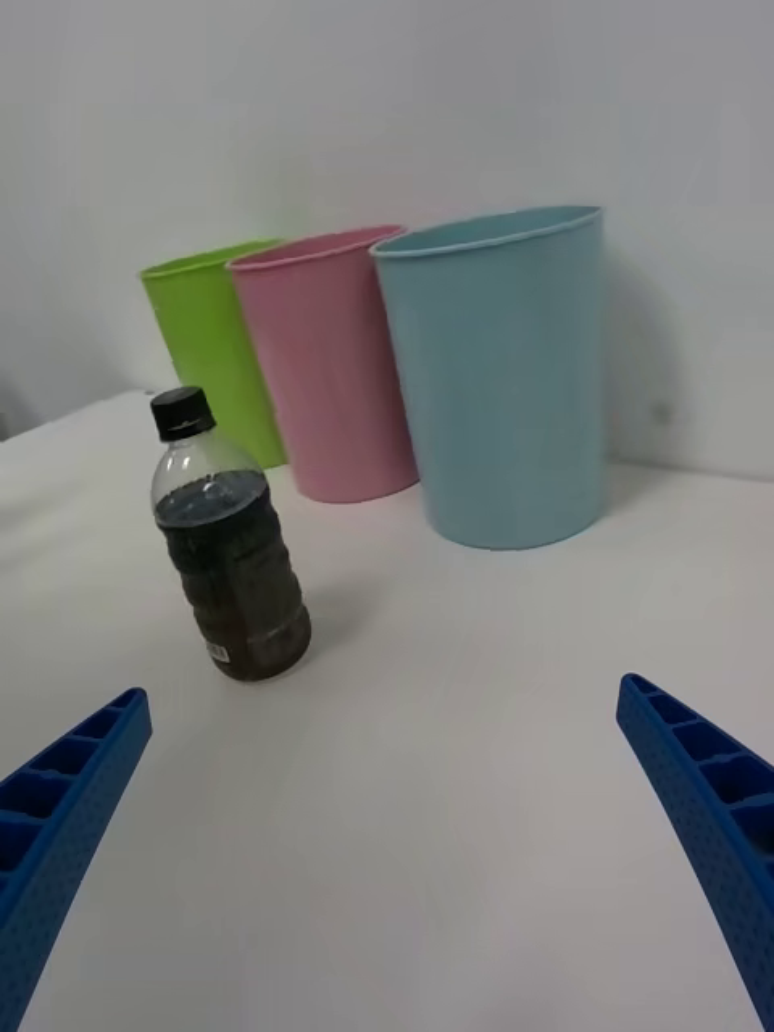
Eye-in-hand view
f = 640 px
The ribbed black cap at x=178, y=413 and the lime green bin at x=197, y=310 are 32.3cm apart.
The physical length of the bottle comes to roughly 18.3cm.
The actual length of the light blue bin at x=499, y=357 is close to 26.1cm.
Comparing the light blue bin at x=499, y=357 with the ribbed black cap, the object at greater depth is the light blue bin.
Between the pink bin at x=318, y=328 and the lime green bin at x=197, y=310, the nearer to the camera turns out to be the pink bin.
